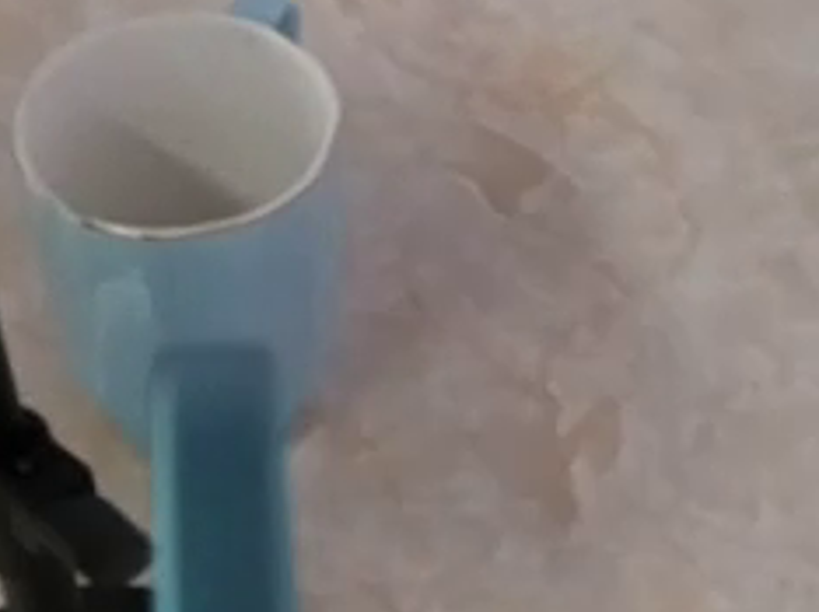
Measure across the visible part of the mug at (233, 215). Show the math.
Physical span ≈ 7.6 cm
Edge pixels: (43, 262), (339, 190)
Apparent span = √((339 - 43)² + (262 - 190)²) = 305 px
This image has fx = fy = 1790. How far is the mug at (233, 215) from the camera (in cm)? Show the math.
Depth = focal length × physical span / apparent span = 1790 × 7.6 / 305 = 44.6 cm
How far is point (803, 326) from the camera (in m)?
0.538
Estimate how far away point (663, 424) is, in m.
0.516
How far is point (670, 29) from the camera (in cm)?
62.7
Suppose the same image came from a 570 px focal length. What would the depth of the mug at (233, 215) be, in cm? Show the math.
Depth = focal length × physical span / apparent span = 570 × 7.6 / 305 = 14.2 cm
